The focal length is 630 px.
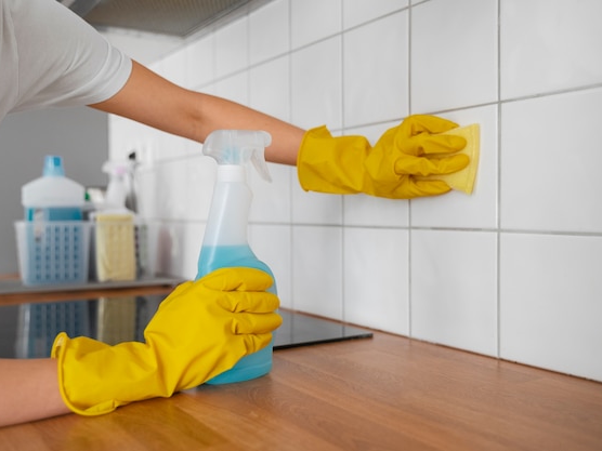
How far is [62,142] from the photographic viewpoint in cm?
215

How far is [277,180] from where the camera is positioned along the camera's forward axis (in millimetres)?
1339

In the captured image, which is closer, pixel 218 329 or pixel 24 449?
pixel 24 449

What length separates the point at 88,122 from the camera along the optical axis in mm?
2197

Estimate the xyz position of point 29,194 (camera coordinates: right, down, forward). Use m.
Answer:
(-0.73, -0.08, 1.69)

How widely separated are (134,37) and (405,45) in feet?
2.89

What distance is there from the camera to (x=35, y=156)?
210 centimetres

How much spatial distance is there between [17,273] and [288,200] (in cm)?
119

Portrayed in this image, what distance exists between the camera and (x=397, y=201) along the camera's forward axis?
3.37ft

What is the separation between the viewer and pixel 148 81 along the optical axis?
94 centimetres

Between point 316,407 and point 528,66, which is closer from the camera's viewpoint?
point 316,407

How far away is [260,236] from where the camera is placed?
1424mm

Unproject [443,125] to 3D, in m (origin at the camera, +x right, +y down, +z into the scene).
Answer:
(0.20, -0.14, 0.91)

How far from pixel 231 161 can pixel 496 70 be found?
386 mm

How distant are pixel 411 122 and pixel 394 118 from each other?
0.12 m

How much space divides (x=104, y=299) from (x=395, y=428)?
101 cm

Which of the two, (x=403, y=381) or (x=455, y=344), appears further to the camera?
(x=455, y=344)

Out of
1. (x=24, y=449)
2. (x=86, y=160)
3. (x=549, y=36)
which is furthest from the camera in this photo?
(x=86, y=160)

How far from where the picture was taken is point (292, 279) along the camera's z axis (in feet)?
4.30

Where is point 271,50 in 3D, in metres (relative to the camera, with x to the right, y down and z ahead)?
(-0.06, -0.38, 1.36)

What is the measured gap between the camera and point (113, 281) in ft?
5.40

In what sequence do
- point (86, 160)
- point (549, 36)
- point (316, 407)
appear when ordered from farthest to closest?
point (86, 160) → point (549, 36) → point (316, 407)

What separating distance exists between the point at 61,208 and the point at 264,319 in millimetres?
1110
